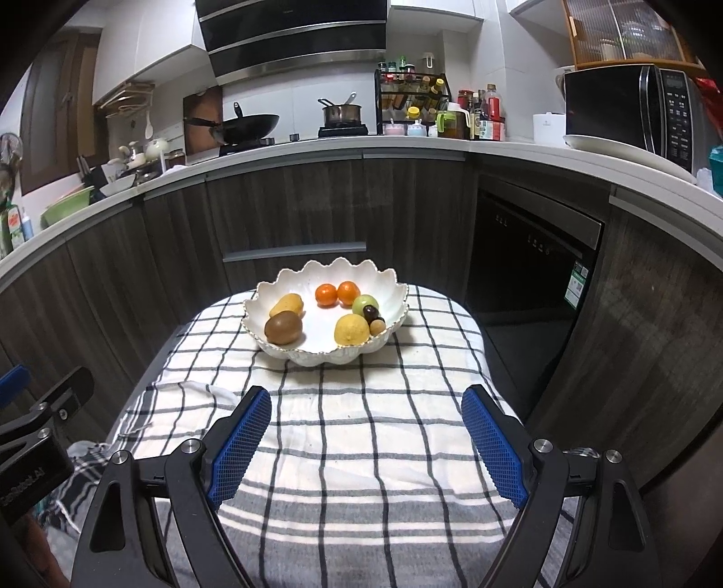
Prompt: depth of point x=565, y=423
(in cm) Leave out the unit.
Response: 45.0

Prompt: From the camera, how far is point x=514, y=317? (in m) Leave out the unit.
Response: 0.712

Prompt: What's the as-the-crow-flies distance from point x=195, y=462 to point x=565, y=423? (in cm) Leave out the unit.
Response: 64.6

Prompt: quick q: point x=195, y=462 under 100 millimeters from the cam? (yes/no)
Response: yes

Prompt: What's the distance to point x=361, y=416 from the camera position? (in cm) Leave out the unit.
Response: 34.4

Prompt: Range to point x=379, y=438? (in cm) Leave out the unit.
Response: 31.5

